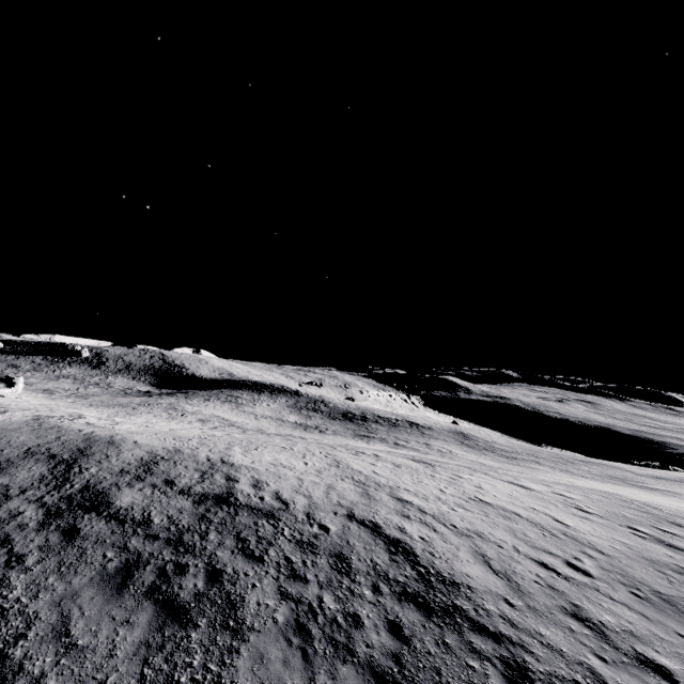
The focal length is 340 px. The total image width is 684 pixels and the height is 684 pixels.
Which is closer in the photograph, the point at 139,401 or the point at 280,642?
the point at 280,642

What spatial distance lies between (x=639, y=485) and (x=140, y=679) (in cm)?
5164

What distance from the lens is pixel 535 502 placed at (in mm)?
15953

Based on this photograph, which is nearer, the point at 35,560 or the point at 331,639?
the point at 331,639

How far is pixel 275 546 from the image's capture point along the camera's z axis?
30.1 ft

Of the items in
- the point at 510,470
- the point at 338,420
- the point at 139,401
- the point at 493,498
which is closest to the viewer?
the point at 493,498

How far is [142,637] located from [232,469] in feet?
26.3

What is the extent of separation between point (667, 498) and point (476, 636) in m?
37.6

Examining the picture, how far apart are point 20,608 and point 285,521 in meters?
5.98

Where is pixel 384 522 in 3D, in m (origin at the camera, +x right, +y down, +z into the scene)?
(1.40, 5.99, 11.38)

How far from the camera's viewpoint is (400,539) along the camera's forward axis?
1042 cm

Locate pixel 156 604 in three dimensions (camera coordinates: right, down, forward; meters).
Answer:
(-3.75, 5.30, 6.91)

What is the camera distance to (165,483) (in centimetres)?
1198

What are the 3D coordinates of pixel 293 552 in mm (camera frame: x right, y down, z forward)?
(-1286, 5555, 9047)

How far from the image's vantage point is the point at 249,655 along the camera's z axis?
6.05 metres

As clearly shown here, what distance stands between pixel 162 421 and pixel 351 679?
3555 centimetres

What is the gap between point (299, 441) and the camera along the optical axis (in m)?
27.2

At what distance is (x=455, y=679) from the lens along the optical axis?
6.07m

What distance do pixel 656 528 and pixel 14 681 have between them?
21183 millimetres

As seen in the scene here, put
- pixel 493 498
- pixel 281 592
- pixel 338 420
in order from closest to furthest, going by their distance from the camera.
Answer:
pixel 281 592 → pixel 493 498 → pixel 338 420

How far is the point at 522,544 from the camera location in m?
11.2

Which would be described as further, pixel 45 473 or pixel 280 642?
pixel 45 473

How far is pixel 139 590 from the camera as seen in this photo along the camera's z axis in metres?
7.21
